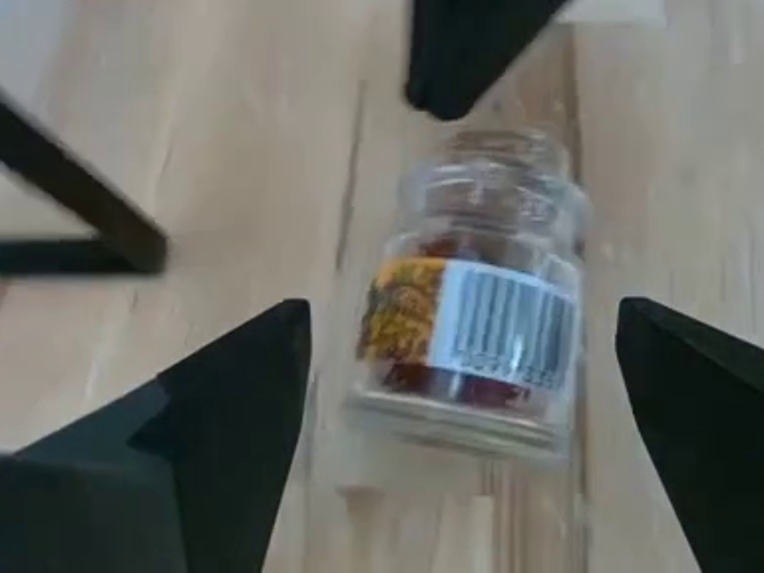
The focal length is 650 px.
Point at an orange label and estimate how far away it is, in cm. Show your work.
Pixel: (402, 297)
Edge pixels: (391, 360), (410, 260)
Size in the image = √((410 - 391)² + (360 - 260)²) = 102 px
Actual size ≈ 1.7 cm
Depth = focal length × actual size / size in the image = 650 × 1.7 / 102 = 10.8 cm
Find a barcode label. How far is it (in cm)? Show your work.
Pixel: (504, 341)
Edge pixels: (494, 379), (517, 272)
Size in the image = √((517 - 494)² + (379 - 272)²) = 109 px
Actual size ≈ 1.8 cm
Depth = focal length × actual size / size in the image = 650 × 1.8 / 109 = 10.7 cm
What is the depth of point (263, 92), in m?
0.176
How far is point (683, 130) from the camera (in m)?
0.160
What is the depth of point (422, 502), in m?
0.132
